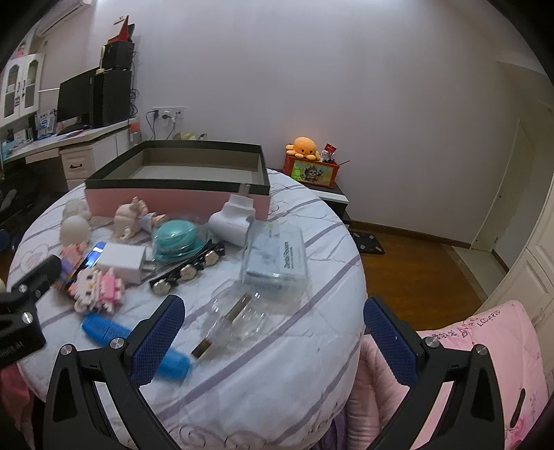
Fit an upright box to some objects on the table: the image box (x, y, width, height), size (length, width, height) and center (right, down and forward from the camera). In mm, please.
1. clear plastic packaging: [241, 221, 67, 80]; [88, 62, 23]; [-2, 33, 224] mm

